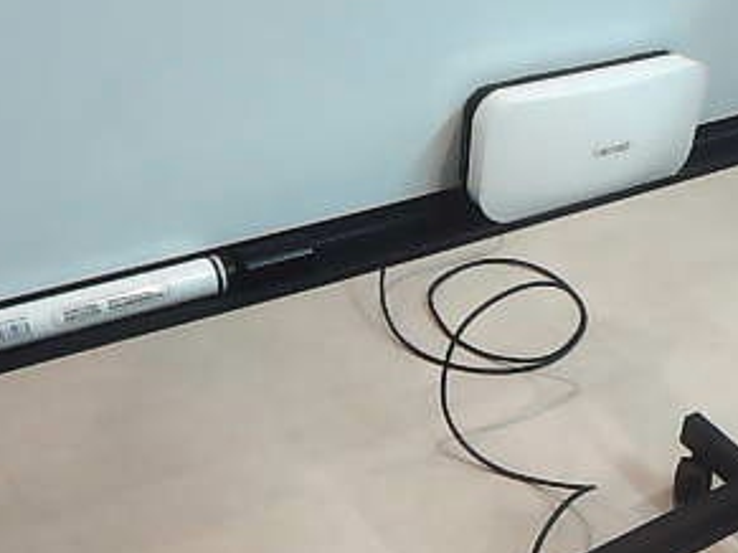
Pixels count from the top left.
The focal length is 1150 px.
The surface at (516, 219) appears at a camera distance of 0.5 m.
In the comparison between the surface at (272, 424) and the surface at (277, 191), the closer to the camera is the surface at (277, 191).
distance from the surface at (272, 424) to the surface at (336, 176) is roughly 1.0 m
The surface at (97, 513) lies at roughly 1.3 m from the camera.
